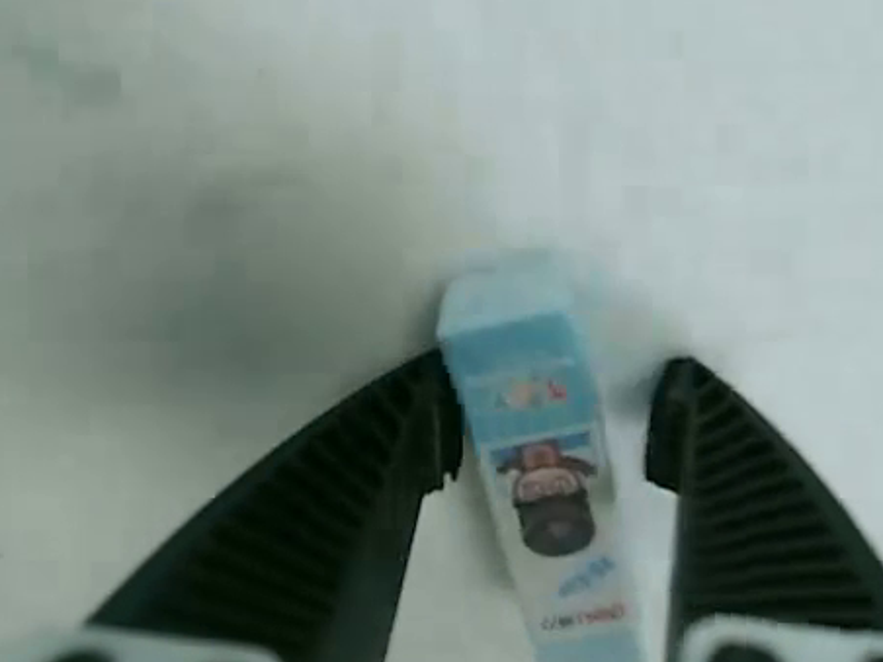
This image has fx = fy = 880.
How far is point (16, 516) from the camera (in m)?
0.13
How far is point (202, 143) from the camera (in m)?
0.11
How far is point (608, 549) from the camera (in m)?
0.11
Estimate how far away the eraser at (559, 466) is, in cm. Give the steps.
Physical size ~ 1.5 cm
Edges: (484, 489), (604, 454)
Size in pixels = sqrt((604 - 484)**2 + (489 - 454)**2) = 125 px
Depth = focal length * physical size / size in pixels = 880 * 1.5 / 125 = 10.6 cm
